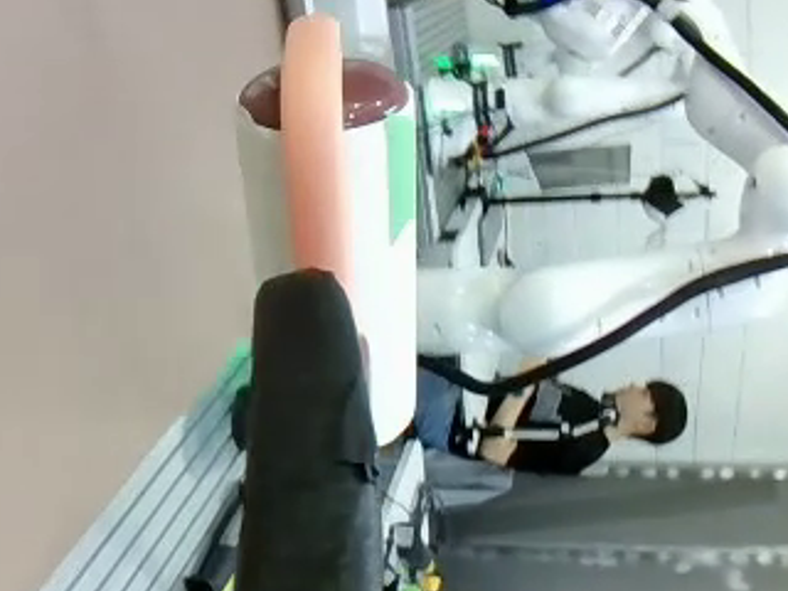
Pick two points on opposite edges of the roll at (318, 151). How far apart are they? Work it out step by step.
True span ≈ 1.2 cm
Edges: (285, 153), (344, 150)
Apparent span = √((344 − 285)² + (153 − 150)²) = 59 px
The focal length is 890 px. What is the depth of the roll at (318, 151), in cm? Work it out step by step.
Distance from the camera = focal length × true span / apparent span = 890 × 1.2 / 59 = 18.1 cm
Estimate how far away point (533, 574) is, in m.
3.945
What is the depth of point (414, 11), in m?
2.164
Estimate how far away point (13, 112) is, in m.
0.409
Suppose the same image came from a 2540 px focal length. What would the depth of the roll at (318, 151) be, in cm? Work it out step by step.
Distance from the camera = focal length × true span / apparent span = 2540 × 1.2 / 59 = 51.7 cm
